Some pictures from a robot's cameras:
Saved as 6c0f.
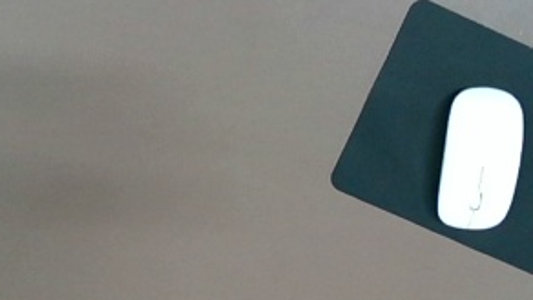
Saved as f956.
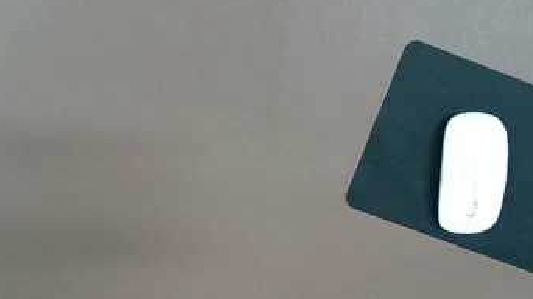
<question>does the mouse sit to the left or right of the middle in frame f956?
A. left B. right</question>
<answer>B</answer>
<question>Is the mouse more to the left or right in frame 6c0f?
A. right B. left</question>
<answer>A</answer>
